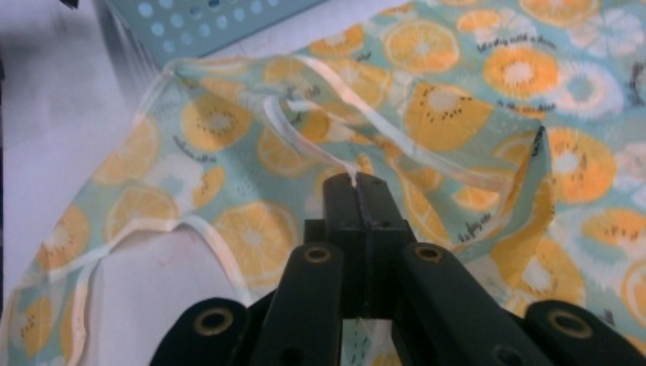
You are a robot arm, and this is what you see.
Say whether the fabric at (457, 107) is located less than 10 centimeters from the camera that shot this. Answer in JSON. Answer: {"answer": false}
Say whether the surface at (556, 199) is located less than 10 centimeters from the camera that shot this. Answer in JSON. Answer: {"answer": false}
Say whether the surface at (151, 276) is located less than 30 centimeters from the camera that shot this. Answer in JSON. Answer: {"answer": true}
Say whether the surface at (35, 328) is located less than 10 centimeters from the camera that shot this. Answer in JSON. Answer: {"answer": false}
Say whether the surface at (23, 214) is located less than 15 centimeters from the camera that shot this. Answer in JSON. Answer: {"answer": false}
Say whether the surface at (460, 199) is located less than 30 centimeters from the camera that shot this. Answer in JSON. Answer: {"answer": true}
